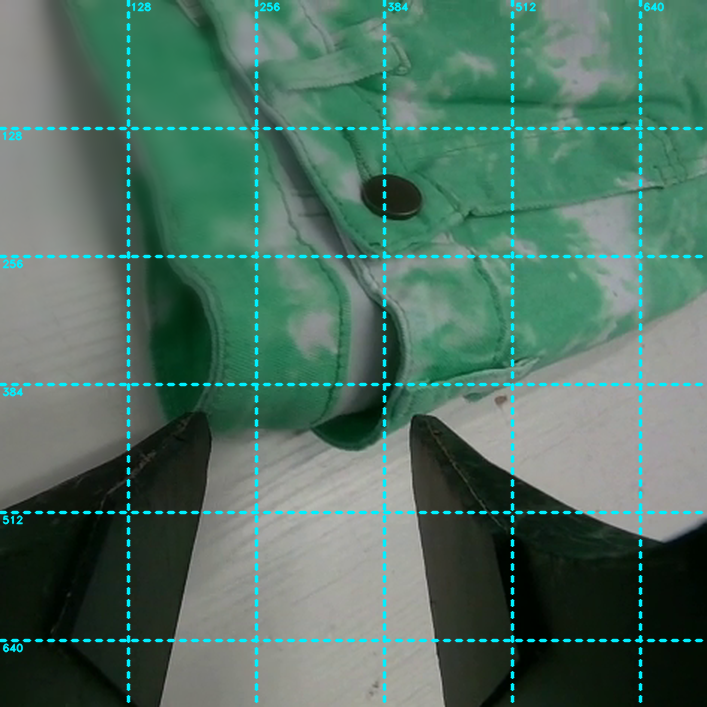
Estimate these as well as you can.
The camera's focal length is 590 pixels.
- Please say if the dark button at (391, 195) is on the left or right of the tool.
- Right.
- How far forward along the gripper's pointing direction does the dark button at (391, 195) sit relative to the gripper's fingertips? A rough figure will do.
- About 0.07 metres.
